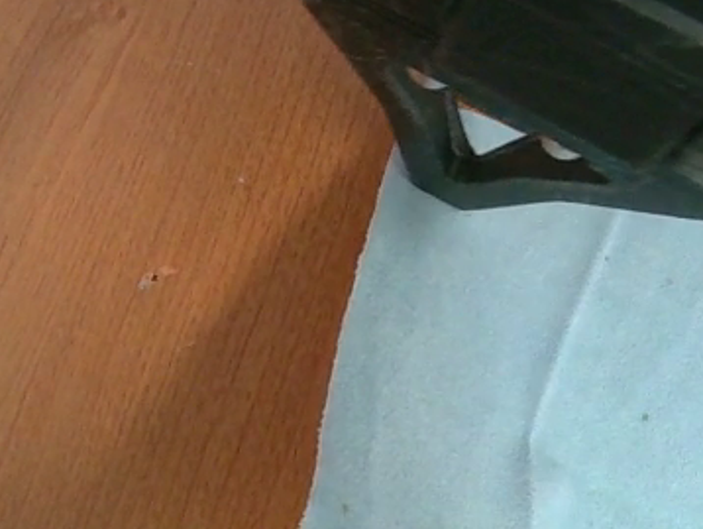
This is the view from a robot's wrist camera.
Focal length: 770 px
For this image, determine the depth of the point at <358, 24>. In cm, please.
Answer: 10.1 centimetres.
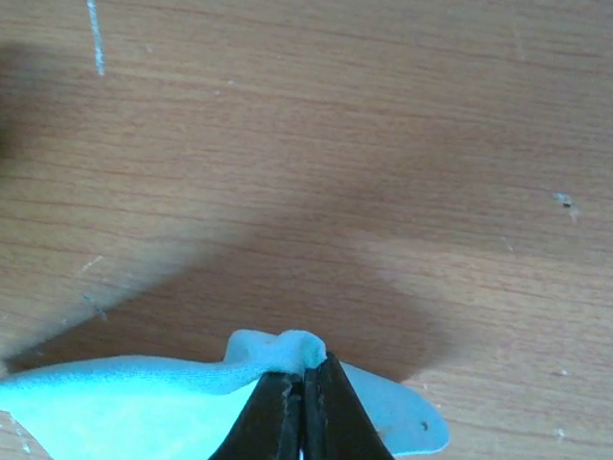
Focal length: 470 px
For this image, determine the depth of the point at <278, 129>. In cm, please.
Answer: 12.4 centimetres.
